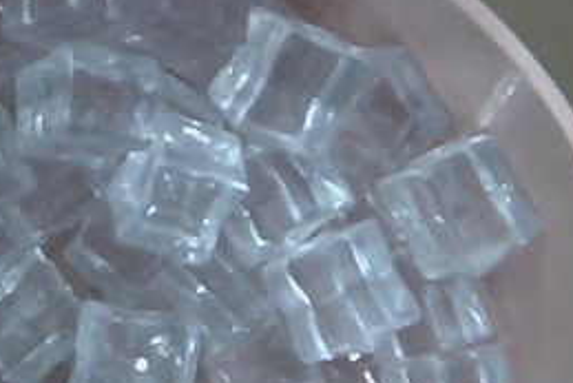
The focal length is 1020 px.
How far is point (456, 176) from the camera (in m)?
0.215
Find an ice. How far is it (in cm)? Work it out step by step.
Position in the image: (136, 357)
Edges: (76, 355), (194, 375)
Apparent size = √((194 - 76)² + (375 - 355)²) = 120 px
Physical size ≈ 2.7 cm
Depth = focal length · physical size / apparent size = 1020 · 2.7 / 120 = 22.9 cm
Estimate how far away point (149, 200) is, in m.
0.221
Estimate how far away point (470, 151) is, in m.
0.214
